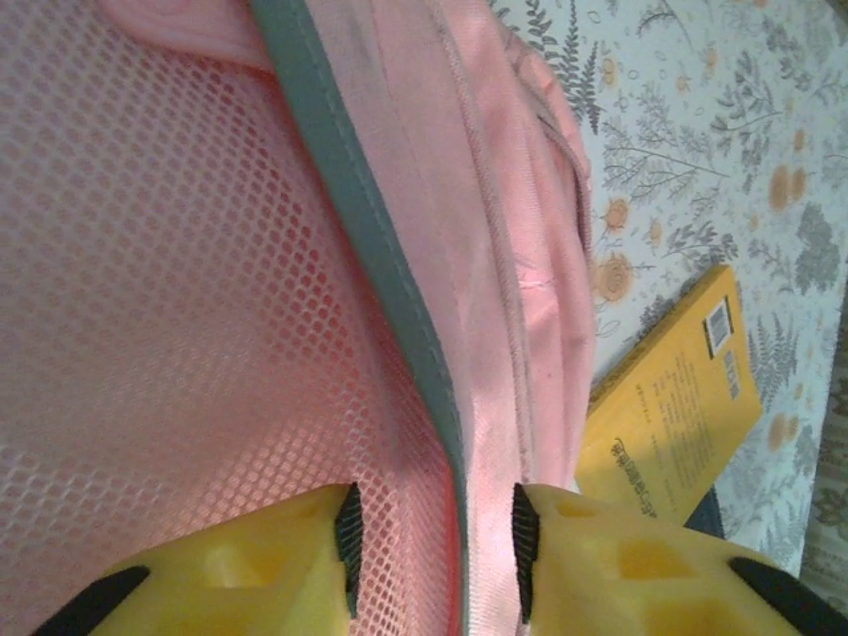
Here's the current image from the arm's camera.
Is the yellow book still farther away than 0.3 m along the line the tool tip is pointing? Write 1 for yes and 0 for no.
0
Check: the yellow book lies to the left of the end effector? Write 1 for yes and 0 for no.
0
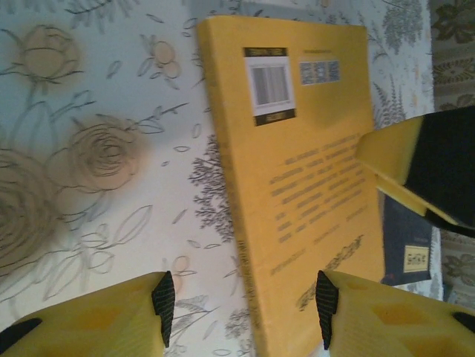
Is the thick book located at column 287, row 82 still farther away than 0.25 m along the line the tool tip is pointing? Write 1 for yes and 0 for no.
0
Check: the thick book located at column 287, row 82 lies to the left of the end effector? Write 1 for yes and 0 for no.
0
